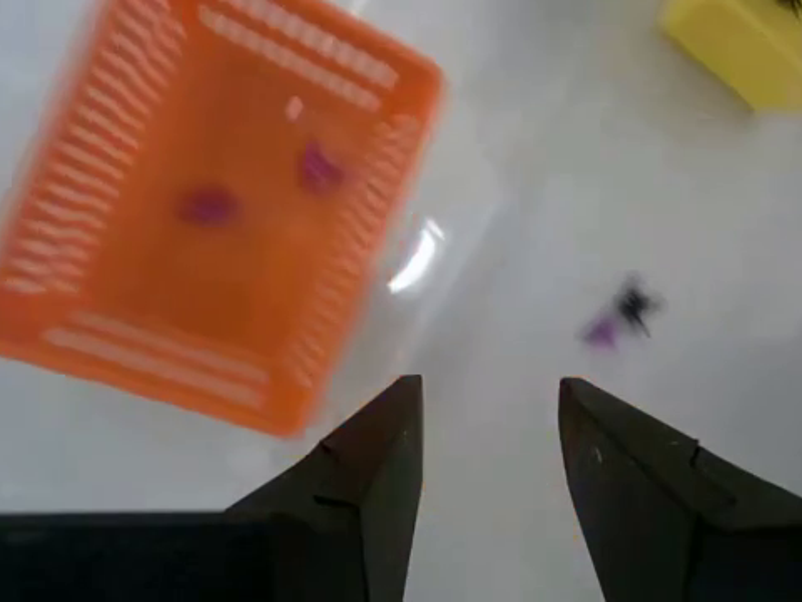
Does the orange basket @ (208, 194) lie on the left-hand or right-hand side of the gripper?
left
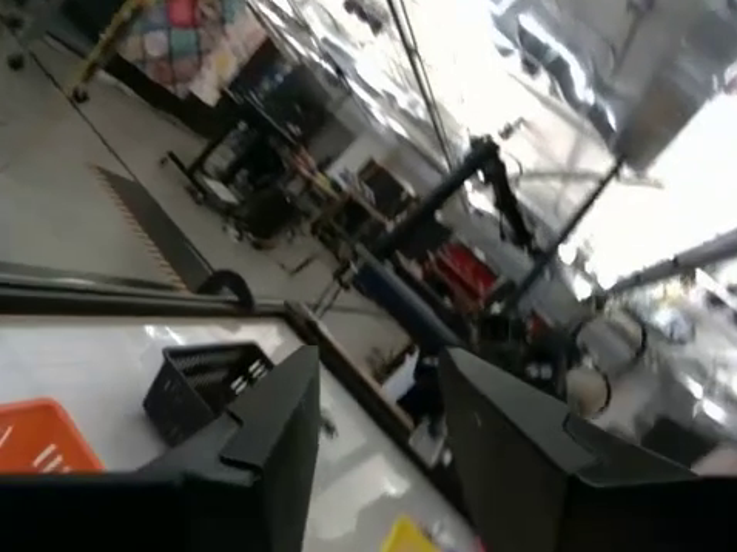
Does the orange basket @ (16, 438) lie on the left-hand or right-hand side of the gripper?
left
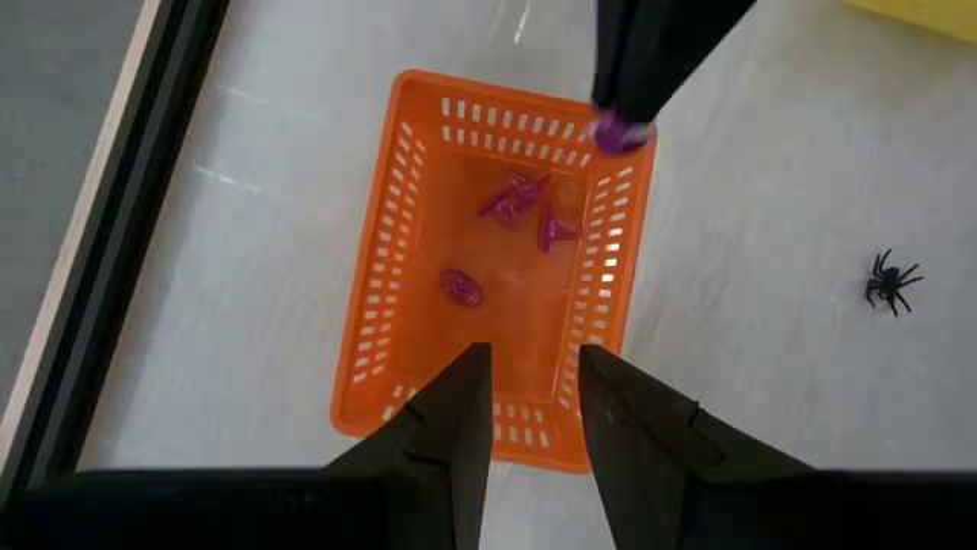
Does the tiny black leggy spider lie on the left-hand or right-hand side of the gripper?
right
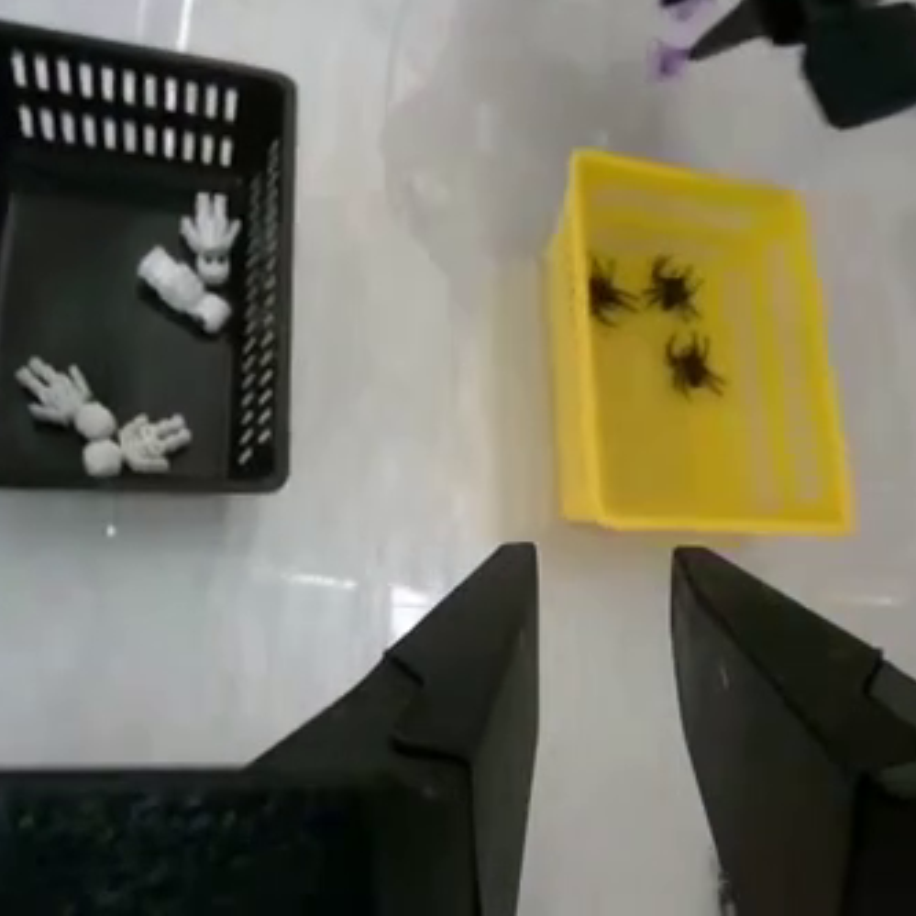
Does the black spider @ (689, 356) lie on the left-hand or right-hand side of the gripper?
right
